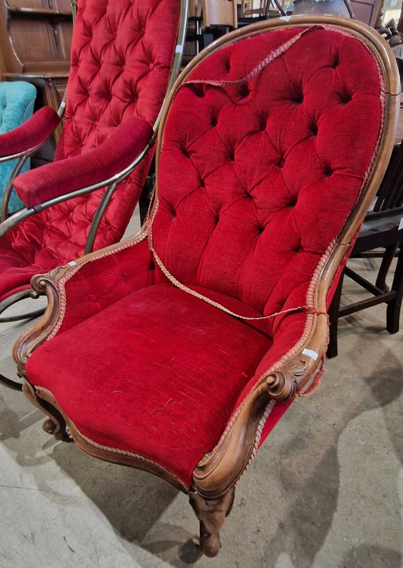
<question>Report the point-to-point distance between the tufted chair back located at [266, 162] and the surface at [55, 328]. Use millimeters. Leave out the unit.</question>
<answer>683</answer>
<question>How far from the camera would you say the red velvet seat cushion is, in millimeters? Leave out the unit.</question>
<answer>932</answer>
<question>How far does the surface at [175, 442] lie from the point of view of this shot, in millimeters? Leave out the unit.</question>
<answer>816</answer>
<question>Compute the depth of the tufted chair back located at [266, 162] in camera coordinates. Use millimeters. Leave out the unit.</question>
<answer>1082</answer>
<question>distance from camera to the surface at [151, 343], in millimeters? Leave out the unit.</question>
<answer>1020</answer>
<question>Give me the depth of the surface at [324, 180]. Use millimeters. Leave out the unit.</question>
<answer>977</answer>
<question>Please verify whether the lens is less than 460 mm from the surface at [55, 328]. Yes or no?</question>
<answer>no</answer>
